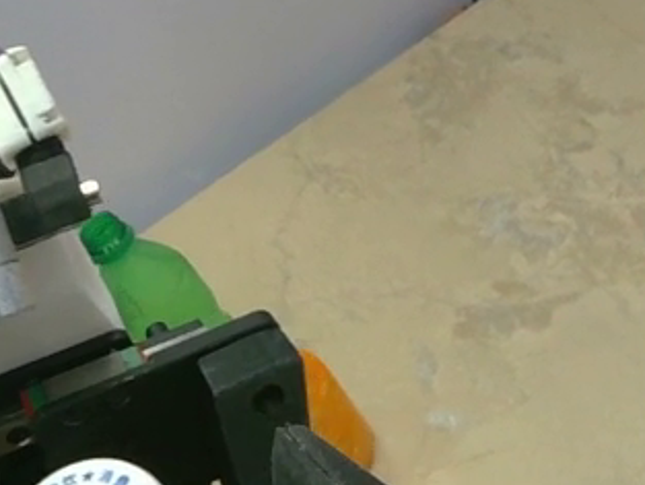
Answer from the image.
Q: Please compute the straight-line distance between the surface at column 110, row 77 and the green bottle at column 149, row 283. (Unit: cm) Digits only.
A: 25.1
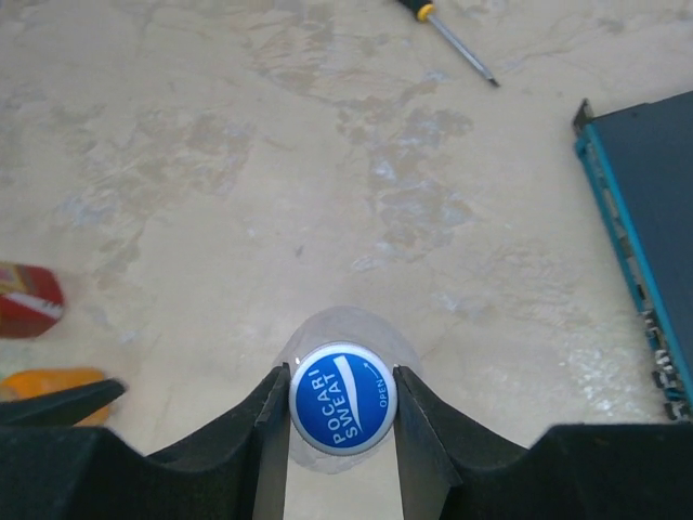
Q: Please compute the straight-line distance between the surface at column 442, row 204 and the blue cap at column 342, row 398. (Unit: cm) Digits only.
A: 31.7
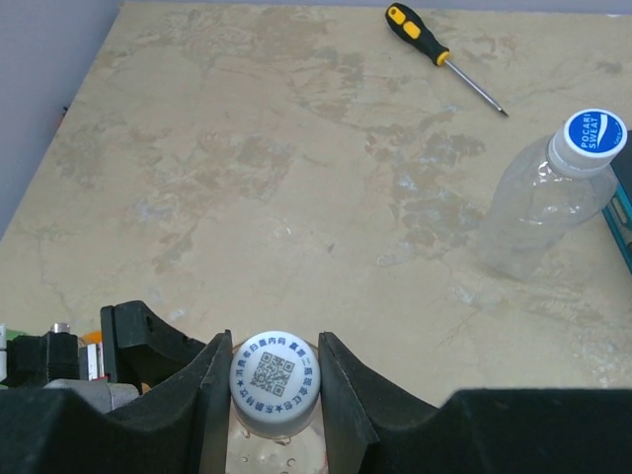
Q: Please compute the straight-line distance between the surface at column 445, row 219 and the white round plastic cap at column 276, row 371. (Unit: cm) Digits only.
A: 35.9
